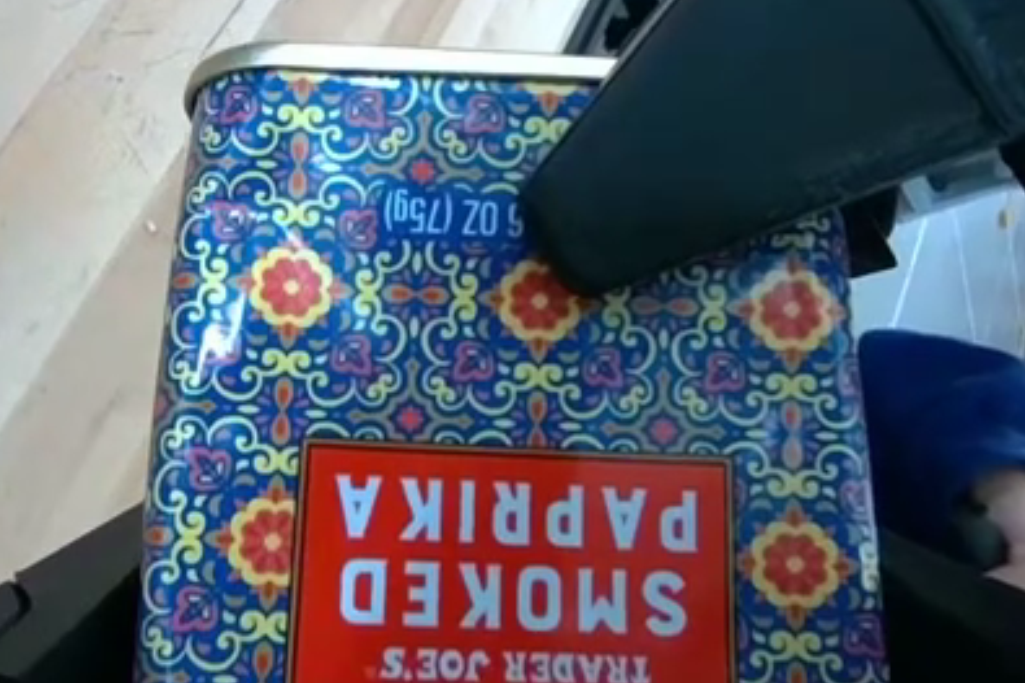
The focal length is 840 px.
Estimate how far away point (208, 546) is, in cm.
6.6
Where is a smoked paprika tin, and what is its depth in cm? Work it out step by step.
Pixel: (515, 608)
Endpoints: (156, 431), (862, 431)
Span in the image = 862 - 156 = 706 px
Actual span ≈ 5.8 cm
Depth = focal length × actual span / span in the image = 840 × 5.8 / 706 = 6.9 cm
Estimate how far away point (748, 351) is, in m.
0.07
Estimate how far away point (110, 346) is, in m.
0.28
